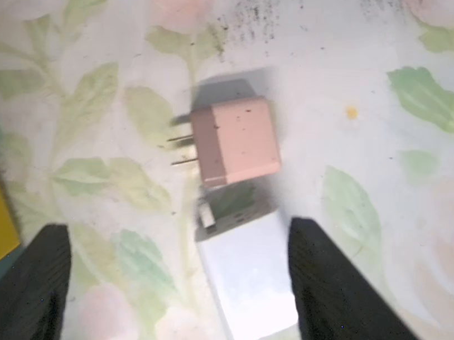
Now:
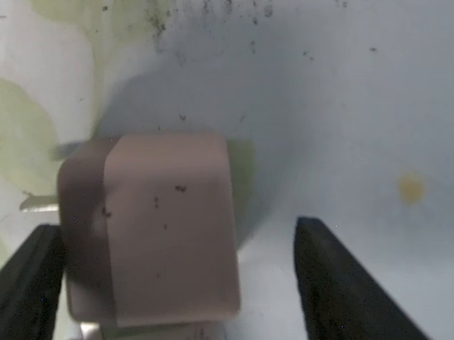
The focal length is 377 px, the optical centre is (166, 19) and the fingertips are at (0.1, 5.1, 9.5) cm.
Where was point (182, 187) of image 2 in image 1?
[248, 110]
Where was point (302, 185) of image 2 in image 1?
[300, 118]
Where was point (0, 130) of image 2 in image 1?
[141, 114]
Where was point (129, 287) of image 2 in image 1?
[230, 160]
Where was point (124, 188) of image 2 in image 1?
[222, 114]
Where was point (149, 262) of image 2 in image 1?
[238, 147]
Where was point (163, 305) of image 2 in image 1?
[246, 166]
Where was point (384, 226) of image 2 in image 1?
[342, 133]
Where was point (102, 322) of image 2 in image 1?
[220, 178]
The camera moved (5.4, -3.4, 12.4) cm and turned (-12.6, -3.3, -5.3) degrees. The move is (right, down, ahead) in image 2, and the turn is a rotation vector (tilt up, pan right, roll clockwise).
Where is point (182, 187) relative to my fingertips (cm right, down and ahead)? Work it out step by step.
Match in image 1: (248, 110)
Lens distortion: small
With the camera's turn undone = (248, 110) rotated by (12.6, 3.3, 5.3) degrees = (263, 34)
Shift in y = 34 - 187 = -153 px
Pixels from centre = 34 - 19 = 15 px
Depth = (focal length · move down - pixels from centre · move ahead) / shift = (377 · (-3.4) - 15 · 12.4) / (-153) = (-1281.8 - 186) / (-153) = -1467.8 / (-153) = 9.6 cm
Right of the camera ≈ 0.4 cm
Down from the camera ≈ 4.0 cm
From the fingertips = (right, down, depth) - fingertips = (0.4, 4.0, 9.6) - (0.1, 5.1, 9.5) = (0.3, -1.1, 0.1) cm
If I closed now, would that point be between the fingertips? maybe
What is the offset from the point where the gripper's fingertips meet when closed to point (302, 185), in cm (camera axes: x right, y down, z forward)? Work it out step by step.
Match in image 1: (300, 118)
Lens distortion: small
With the camera's turn undone = (300, 118) rotated by (12.6, 3.3, 5.3) degrees = (314, 47)
Shift in y = 47 - 185 = -138 px
Pixels from centre = 47 - 19 = 28 px
Depth = (focal length · move down - pixels from centre · move ahead) / shift = (377 · (-3.4) - 28 · 12.4) / (-138) = (-1281.8 - 347.2) / (-138) = -1629 / (-138) = 11.8 cm
Right of the camera ≈ 4.3 cm
Down from the camera ≈ 4.8 cm
From the fingertips = (right, down, depth) - fingertips = (4.3, 4.8, 11.8) - (0.1, 5.1, 9.5) = (4.2, -0.3, 2.3) cm
If I closed now, would that point be between the fingertips? no
